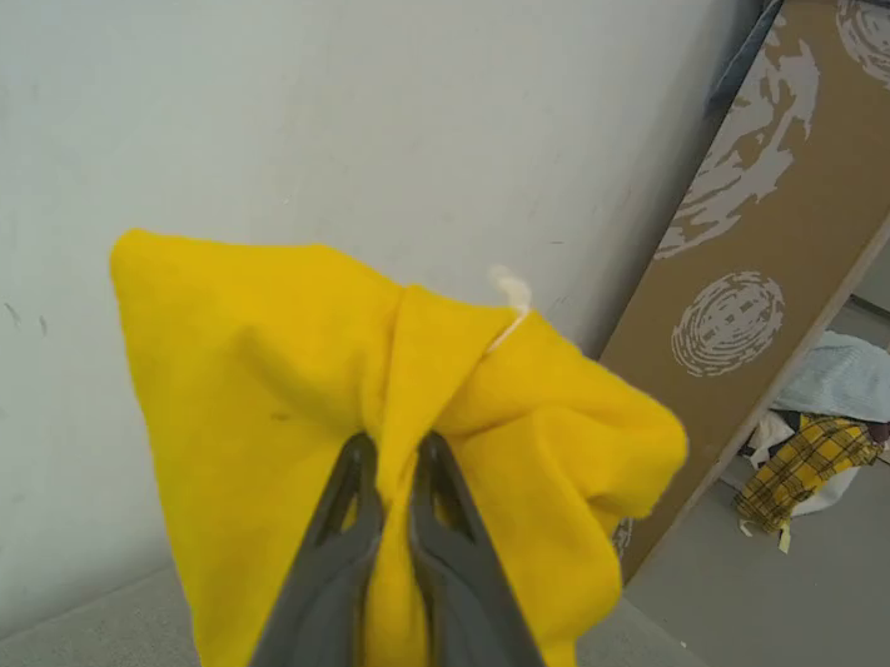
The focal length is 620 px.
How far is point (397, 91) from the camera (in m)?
0.54
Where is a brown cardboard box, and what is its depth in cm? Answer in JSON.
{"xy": [864, 83], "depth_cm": 65.9}
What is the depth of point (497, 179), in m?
0.71
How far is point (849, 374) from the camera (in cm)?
108.9
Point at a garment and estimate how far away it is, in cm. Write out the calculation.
Pixel: (830, 446)
Endpoints: (737, 512), (859, 423)
Size in the image = √((859 − 737)² + (512 − 423)²) = 151 px
True size ≈ 26.3 cm
Depth = focal length × true size / size in the image = 620 × 26.3 / 151 = 108.0 cm
